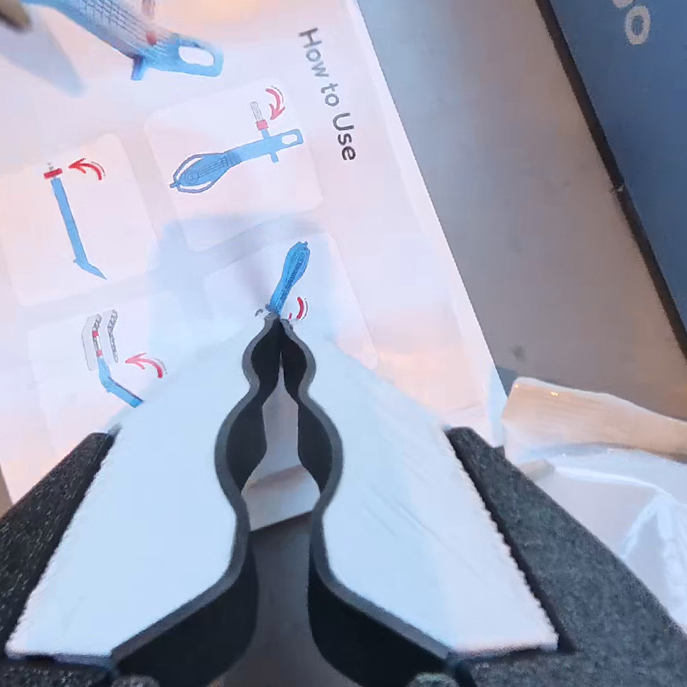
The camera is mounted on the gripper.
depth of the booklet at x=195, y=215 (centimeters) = 16
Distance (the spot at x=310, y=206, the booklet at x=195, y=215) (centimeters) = 3
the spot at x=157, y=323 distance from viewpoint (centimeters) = 16
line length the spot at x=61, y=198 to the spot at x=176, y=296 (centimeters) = 4
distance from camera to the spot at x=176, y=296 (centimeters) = 16
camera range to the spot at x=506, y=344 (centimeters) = 17
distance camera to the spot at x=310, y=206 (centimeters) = 16
